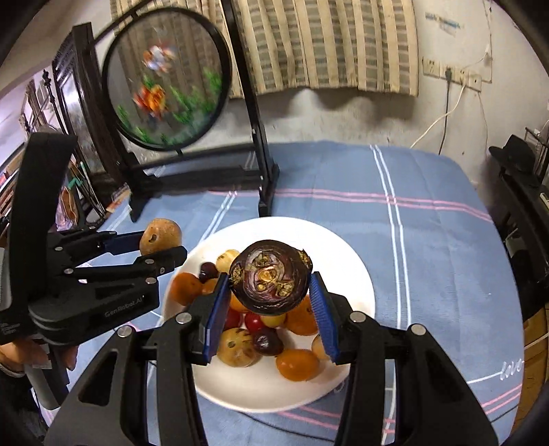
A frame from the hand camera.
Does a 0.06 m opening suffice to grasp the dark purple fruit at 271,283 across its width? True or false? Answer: True
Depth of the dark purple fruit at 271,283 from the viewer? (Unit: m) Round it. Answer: 0.10 m
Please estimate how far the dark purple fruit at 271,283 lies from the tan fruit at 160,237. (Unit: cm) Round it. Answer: 12 cm
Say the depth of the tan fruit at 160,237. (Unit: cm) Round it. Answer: 17 cm
